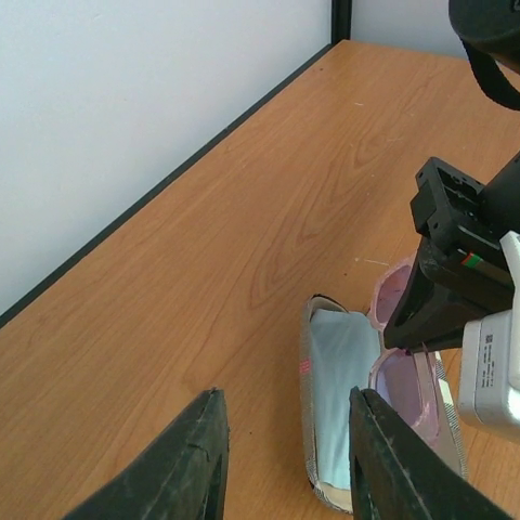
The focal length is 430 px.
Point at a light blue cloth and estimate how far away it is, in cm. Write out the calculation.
Pixel: (346, 349)
Edge pixels: (345, 313), (345, 489)
Size in the image = 489 - 313 = 176 px
Real size ≈ 12.6 cm
Distance = focal length · real size / size in the image = 430 · 12.6 / 176 = 30.8 cm
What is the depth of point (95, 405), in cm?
34.3
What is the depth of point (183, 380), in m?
0.352
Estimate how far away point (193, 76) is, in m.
0.552
